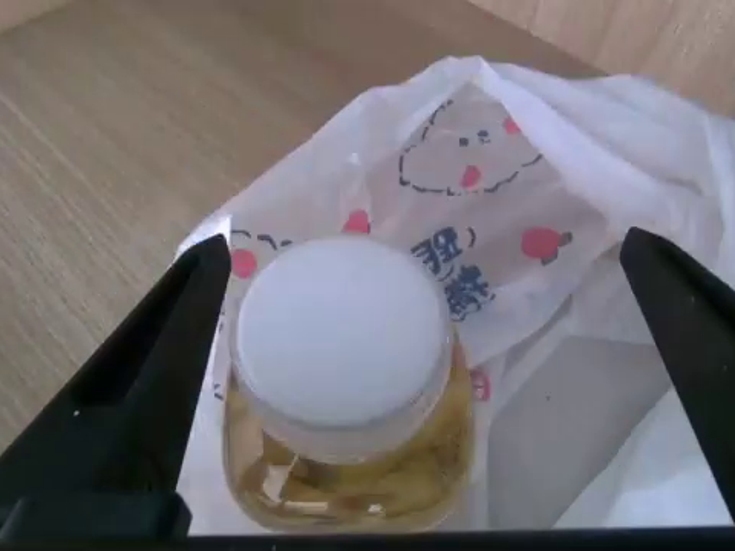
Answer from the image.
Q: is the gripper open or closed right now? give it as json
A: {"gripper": "open"}
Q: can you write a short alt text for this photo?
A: a white-lidded container of amber-coloured contents on a printed white plastic bag, between two black gripper fingers.
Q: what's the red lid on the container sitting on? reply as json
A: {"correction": "the lid is white, not red", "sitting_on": "a clear container with yellowish-brown contents"}
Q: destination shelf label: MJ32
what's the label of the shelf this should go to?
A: shelf MJ32
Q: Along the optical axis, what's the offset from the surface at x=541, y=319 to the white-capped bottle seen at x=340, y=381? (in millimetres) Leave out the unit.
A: -184
